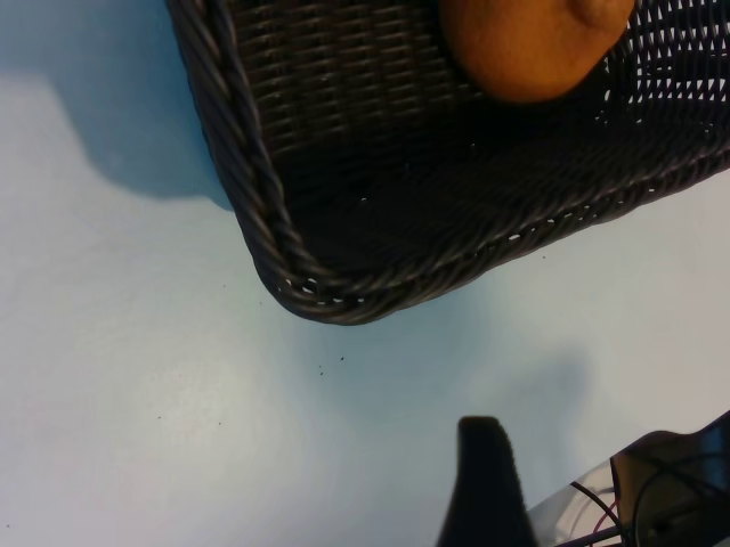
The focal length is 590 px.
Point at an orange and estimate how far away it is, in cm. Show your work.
Location: (526, 52)
Endpoints: (452, 51), (607, 51)
Apparent size = 607 − 452 = 155 px
Physical size ≈ 5.9 cm
Depth = focal length × physical size / apparent size = 590 × 5.9 / 155 = 22.5 cm
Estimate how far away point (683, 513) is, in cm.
44.7
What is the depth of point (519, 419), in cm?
30.4
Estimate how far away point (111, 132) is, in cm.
19.5
